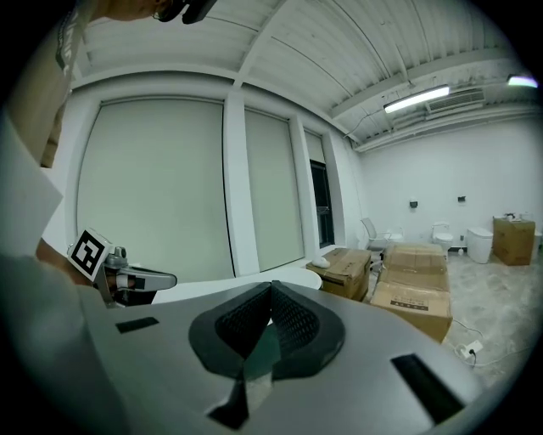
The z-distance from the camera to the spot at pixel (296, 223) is 68 inches.
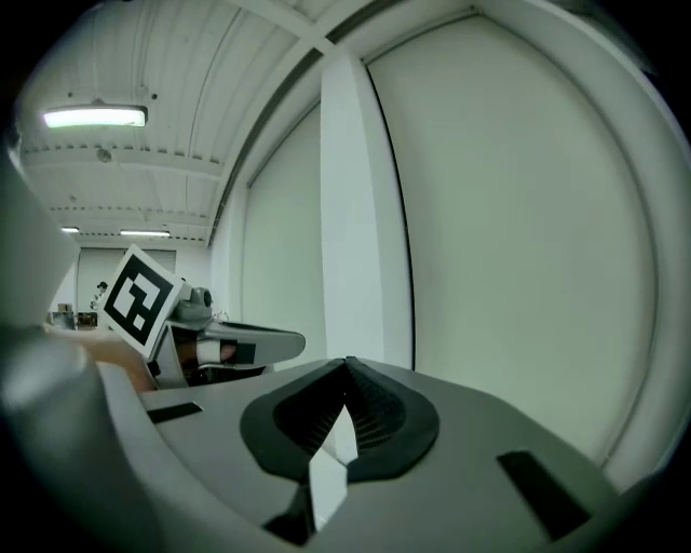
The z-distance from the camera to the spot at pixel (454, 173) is 15 inches.
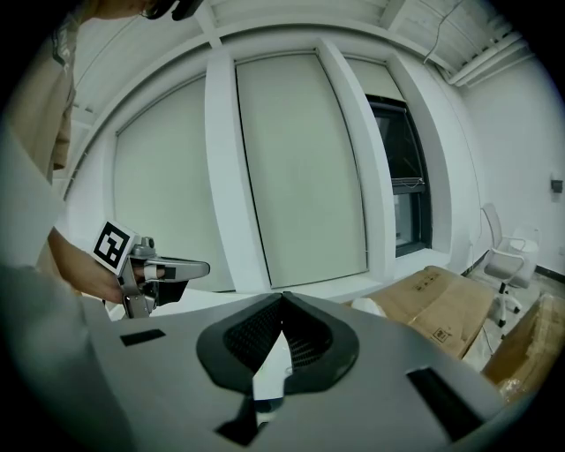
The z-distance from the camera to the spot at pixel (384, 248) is 29 inches.
